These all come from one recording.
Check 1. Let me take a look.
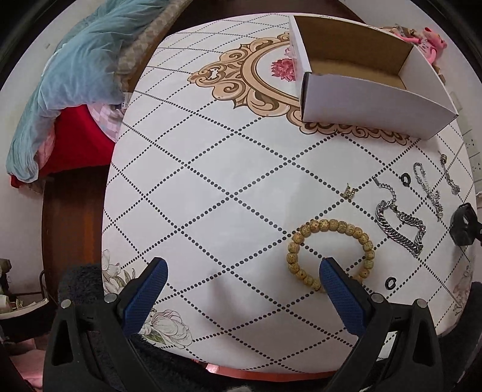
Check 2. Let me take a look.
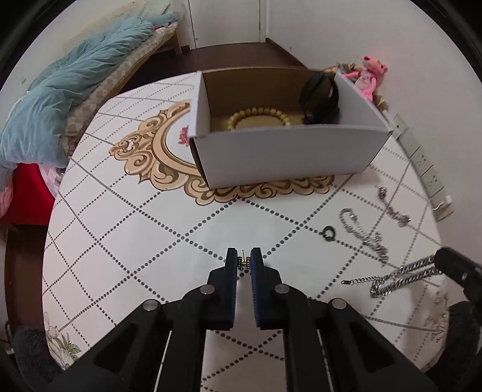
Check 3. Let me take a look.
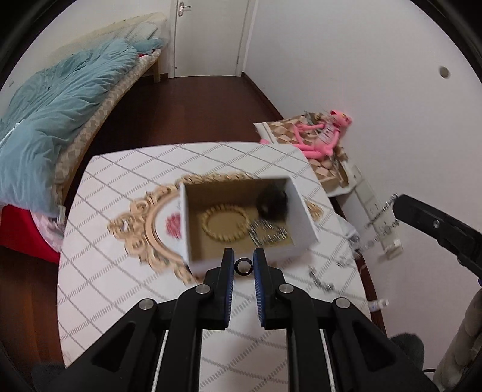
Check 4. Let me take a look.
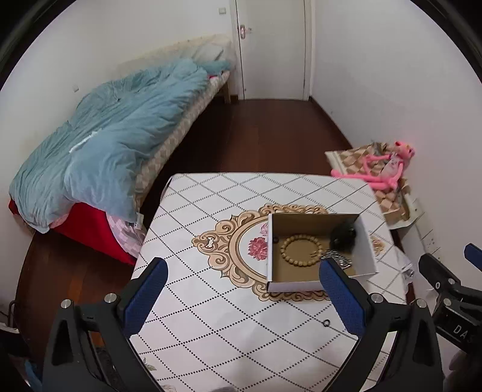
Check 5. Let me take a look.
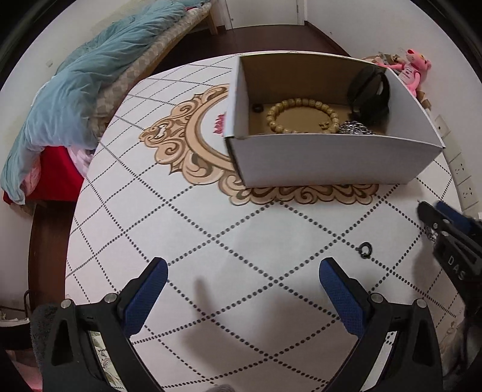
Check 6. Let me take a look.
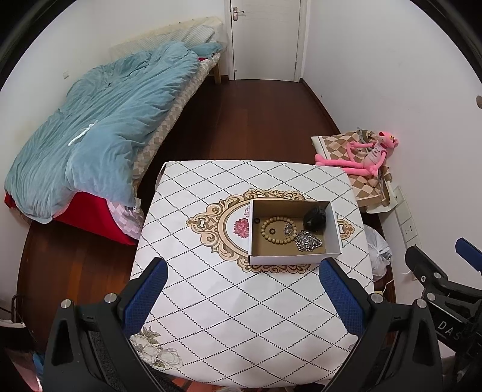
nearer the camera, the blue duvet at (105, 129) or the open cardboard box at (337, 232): open cardboard box
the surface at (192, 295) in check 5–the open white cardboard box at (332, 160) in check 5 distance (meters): 0.153
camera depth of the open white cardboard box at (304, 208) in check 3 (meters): 0.268
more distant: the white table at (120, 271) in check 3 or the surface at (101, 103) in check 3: surface at (101, 103) in check 3
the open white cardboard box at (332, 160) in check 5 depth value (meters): 0.117
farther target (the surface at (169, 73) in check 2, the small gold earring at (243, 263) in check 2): surface at (169, 73) in check 2
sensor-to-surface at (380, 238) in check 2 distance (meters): 0.150
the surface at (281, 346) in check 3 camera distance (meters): 0.209
